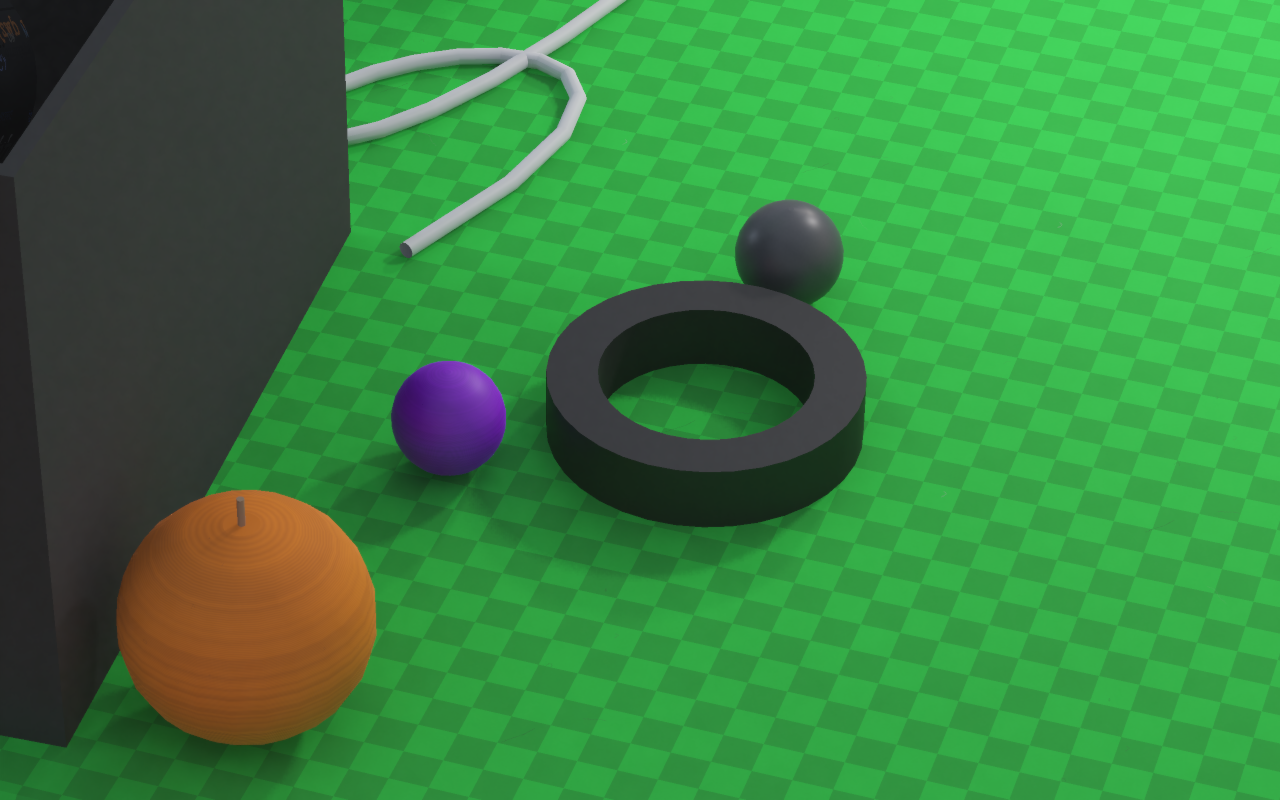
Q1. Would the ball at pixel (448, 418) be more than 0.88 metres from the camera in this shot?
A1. Yes

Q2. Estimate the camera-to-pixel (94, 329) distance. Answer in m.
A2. About 1.30 metres.

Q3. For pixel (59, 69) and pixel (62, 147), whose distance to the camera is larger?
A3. Pixel (59, 69) is more distant.

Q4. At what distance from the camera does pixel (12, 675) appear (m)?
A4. The camera is 1.33 metres from pixel (12, 675).

